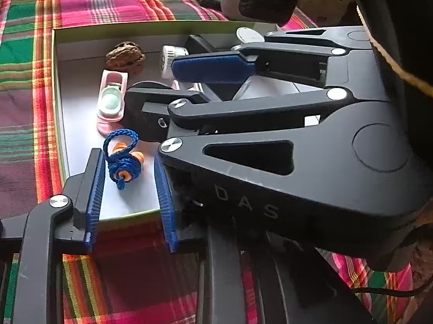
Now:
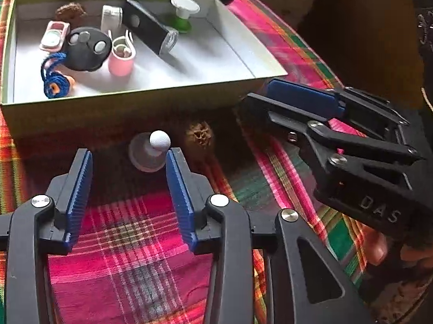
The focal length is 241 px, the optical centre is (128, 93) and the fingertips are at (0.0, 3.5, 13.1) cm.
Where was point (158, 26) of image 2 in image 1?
[232, 74]
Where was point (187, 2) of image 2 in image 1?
[254, 36]
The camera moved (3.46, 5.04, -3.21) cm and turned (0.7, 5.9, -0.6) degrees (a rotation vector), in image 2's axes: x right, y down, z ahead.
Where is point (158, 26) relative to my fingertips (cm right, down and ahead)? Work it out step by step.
Same point in image 1: (232, 74)
Lens distortion: small
With the camera's turn undone = (232, 74) rotated by (-0.7, -5.9, 0.6) degrees = (204, 79)
Disparity in y = 79 − 26 = 53 px
Pixels from centre = 79 − 93 = -14 px
Depth = (focal length × move down − pixels from centre × move ahead) ÷ disparity = (241 × 5.04 − (-14) × (-3.21)) ÷ 53 = (1214.64 − 44.94) ÷ 53 = 1169.7 ÷ 53 = 22.1 cm
Right of the camera ≈ 2.9 cm
Down from the camera ≈ -6.3 cm
Offset = (right, down, depth) − fingertips = (2.9, -6.3, 22.1) − (0.0, 3.5, 13.1) = (2.9, -9.8, 9.0) cm
If I closed now, would that point be between the fingertips? no
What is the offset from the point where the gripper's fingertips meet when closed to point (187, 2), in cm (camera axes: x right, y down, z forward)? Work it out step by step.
Same point in image 1: (254, 36)
Lens distortion: large, but it has little effect on this depth
With the camera's turn undone = (254, 36) rotated by (-0.7, -5.9, 0.6) degrees = (224, 43)
Disparity in y = 43 − 2 = 41 px
Pixels from centre = 43 − 93 = -50 px
Depth = (focal length × move down − pixels from centre × move ahead) ÷ disparity = (241 × 5.04 − (-50) × (-3.21)) ÷ 41 = (1214.64 − 160.5) ÷ 41 = 1054.14 ÷ 41 = 25.7 cm
Right of the camera ≈ 6.7 cm
Down from the camera ≈ -10.4 cm
Offset = (right, down, depth) − fingertips = (6.7, -10.4, 25.7) − (0.0, 3.5, 13.1) = (6.7, -13.9, 12.6) cm
If I closed now, would that point be between the fingertips? no
